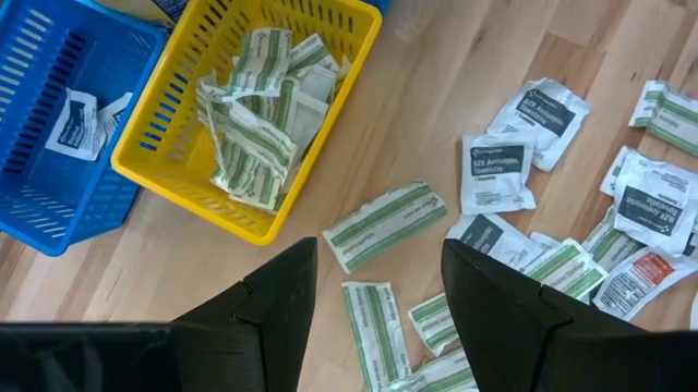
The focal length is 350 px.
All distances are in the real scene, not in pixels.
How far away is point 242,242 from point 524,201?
20.0cm

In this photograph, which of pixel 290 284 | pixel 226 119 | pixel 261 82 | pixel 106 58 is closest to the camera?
pixel 290 284

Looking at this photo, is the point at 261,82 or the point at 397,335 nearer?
the point at 261,82

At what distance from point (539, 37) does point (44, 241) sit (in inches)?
13.83

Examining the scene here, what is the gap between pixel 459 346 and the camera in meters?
0.24

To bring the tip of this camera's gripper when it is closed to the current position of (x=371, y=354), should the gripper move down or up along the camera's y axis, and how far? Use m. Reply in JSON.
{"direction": "down", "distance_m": 0.089}

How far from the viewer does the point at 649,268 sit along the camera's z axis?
0.745ft

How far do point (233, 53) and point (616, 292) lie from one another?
310mm

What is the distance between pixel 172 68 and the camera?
0.716ft

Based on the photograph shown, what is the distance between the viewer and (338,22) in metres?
0.22

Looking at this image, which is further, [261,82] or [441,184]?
[441,184]

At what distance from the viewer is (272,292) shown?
70 millimetres

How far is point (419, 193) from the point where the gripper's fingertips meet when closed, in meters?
0.14

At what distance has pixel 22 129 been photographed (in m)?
0.26

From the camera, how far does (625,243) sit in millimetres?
230

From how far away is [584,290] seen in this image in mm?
223

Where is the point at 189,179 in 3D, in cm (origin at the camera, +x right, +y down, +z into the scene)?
(-11.2, -1.4, 24.3)

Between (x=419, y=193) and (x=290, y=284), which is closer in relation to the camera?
(x=290, y=284)

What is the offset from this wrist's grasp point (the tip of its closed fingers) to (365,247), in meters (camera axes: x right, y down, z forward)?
(0.000, 0.015, 0.138)

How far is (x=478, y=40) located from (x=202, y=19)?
188 millimetres

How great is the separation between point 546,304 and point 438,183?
186 millimetres

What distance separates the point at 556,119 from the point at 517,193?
5.8 centimetres

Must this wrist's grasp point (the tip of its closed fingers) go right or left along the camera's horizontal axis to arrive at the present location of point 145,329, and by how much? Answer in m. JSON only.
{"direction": "left", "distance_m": 0.031}

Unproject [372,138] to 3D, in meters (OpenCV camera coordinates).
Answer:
(0.015, -0.043, 0.254)

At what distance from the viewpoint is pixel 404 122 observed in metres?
0.25

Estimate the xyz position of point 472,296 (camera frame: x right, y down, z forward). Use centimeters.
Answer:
(2.9, 2.4, 8.5)

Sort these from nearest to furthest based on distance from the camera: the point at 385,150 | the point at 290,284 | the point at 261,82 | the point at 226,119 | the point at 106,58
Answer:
the point at 290,284, the point at 261,82, the point at 226,119, the point at 385,150, the point at 106,58
